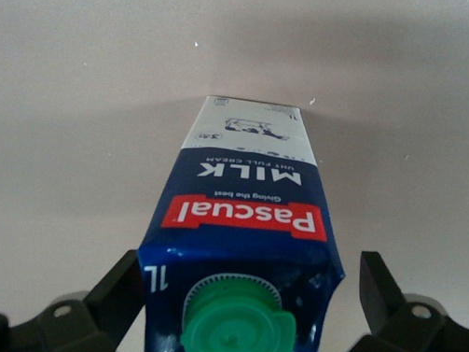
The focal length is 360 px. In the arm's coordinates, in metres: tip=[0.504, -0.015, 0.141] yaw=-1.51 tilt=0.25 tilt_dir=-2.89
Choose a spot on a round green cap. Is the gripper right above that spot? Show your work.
Round green cap: pixel (234, 317)
Spot straight below the gripper: (254, 151)
Gap right in the picture ≈ -0.004 m
Gap up in the picture ≈ 0.025 m (measured parallel to the ground, though from here the point appears below the landing spot)
Picture right, in the arm's axes = (cos(yaw), sin(yaw)) = (cos(-1.51), sin(-1.51)) = (0.061, -0.998)
Picture up, in the arm's axes = (-sin(yaw), cos(yaw)) = (0.998, 0.061)
Move = gap right × picture right + gap up × picture up = -0.004 × (0.061, -0.998) + 0.025 × (0.998, 0.061) = (0.025, 0.006) m
Goal = tip + move = (0.504, -0.015) + (0.025, 0.006) = (0.529, -0.009) m
Length of the move = √(0.025² + 0.006²) = 0.026 m
Lined up (within 0.02 m)? 0.026 ≥ 0.02, so no
